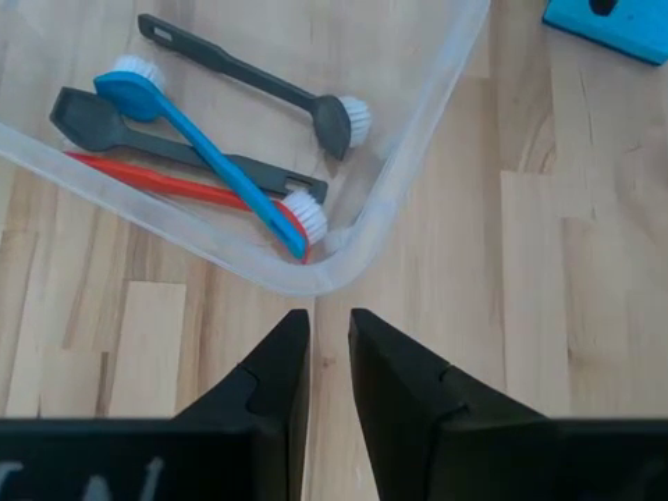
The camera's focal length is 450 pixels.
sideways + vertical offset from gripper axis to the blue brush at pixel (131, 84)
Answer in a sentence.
To line the gripper up with the blue brush at pixel (131, 84) in its own frame, it should move 0.122 m to the left and 0.061 m up.
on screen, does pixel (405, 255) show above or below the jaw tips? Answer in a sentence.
In the picture, pixel (405, 255) is above the jaw tips.
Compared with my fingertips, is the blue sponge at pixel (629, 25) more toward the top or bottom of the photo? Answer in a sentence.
The blue sponge at pixel (629, 25) is nearer the top of the photo than the fingertips.
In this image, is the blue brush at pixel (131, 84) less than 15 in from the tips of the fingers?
Yes.
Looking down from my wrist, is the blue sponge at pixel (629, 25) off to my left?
No.
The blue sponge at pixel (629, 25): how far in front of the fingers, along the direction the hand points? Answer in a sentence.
Ignoring sideways offset, the blue sponge at pixel (629, 25) is ahead of the fingertips along the tool axis by 0.309 m.
